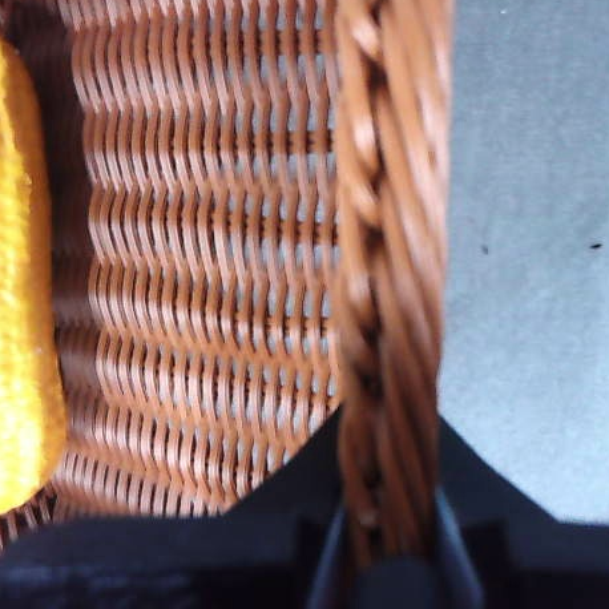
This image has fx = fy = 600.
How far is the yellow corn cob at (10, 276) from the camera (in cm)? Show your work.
Physical size ≈ 14.6 cm
Endpoints: (10, 49), (10, 509)
Size in pixels = 509 - 49 = 460 px
Distance from the camera = focal length · physical size / size in pixels = 600 · 14.6 / 460 = 19.0 cm
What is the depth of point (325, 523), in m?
0.076
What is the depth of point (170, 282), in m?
0.188
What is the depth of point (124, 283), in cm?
19.4
